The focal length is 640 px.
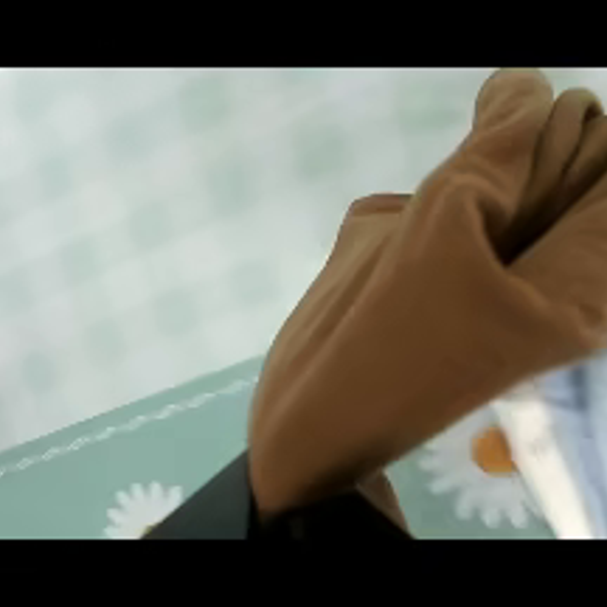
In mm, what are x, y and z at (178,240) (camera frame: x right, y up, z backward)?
(-110, 56, -565)

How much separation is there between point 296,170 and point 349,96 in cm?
6.9

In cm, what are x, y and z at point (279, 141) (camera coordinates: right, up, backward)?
(-2.0, 13.2, -53.3)

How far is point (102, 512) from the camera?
611 mm

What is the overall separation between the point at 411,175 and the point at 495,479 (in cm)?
24.8

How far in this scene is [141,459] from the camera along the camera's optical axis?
1.950ft

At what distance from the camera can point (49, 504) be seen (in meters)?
0.627

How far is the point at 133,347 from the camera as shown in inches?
23.10

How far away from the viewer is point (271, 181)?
21.17 inches

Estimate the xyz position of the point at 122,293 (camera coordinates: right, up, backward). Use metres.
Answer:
(-0.167, 0.009, -0.586)

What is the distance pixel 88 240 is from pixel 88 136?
0.304 ft

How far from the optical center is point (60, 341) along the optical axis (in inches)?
23.90

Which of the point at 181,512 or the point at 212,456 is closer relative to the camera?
the point at 181,512

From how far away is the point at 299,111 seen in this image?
20.70 inches

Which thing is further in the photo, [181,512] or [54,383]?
[54,383]

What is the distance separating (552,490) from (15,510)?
0.511 metres

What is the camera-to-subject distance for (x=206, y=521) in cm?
13.5

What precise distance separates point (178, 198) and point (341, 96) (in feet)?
0.529

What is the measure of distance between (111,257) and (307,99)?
8.81 inches

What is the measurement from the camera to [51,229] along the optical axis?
0.599 m
